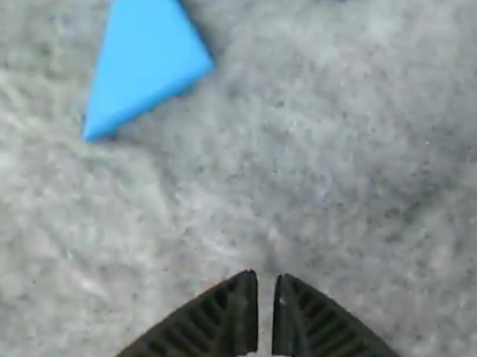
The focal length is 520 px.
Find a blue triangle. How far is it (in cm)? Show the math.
Position in the image: (145, 45)
Edges: (104, 34), (211, 58)
Size in pixels = sqrt((211 - 104)^2 + (58 - 34)^2) = 110 px
Real size: about 2.4 cm
Depth = focal length * real size / size in pixels = 520 * 2.4 / 110 = 11.3 cm
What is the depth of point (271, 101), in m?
0.129
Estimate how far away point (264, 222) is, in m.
0.133
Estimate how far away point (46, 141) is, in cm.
12.7
